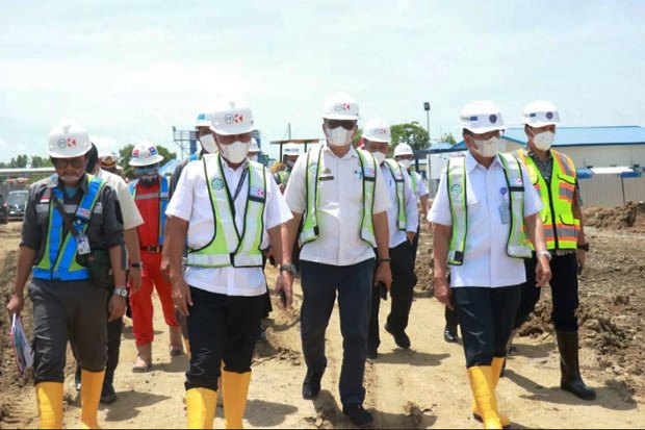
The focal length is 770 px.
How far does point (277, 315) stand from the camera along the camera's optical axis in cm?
1078

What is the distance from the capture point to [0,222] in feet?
127

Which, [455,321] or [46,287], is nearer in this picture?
[46,287]

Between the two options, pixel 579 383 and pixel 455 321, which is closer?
pixel 579 383

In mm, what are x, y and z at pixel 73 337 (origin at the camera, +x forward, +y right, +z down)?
(5387, -1733, 854)

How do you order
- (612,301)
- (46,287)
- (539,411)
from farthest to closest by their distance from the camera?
(612,301)
(539,411)
(46,287)

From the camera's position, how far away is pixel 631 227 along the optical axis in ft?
85.6

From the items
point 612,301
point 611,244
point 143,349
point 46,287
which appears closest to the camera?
point 46,287

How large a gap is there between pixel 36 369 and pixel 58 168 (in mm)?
1338

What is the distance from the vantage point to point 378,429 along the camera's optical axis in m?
5.80

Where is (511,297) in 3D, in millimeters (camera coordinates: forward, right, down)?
(5660, 1380, 601)

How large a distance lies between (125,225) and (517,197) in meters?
2.94

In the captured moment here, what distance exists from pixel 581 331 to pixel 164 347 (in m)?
4.73

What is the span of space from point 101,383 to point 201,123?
8.14 feet

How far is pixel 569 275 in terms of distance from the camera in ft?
21.5

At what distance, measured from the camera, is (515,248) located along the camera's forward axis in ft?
18.5

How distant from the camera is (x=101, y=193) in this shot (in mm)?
5383

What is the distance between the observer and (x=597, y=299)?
1080cm

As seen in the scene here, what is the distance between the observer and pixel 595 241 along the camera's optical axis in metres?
21.0

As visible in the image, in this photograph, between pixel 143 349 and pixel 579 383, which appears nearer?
pixel 579 383

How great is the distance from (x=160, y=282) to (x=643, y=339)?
5.21 metres

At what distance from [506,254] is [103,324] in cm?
292

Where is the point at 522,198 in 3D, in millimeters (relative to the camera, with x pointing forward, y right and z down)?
(5734, 1483, -123)
